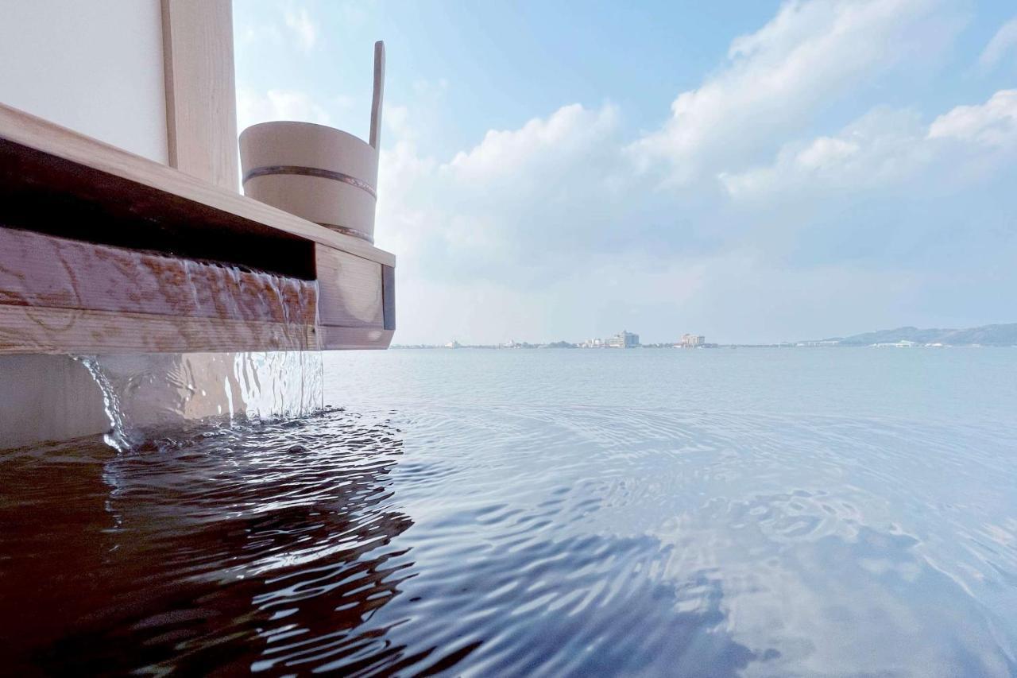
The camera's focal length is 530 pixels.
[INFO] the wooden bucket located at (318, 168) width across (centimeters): 20.2
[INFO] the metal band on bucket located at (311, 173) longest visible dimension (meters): 0.193
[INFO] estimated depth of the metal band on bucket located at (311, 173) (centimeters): 79.7
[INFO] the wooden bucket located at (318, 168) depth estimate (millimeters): 802
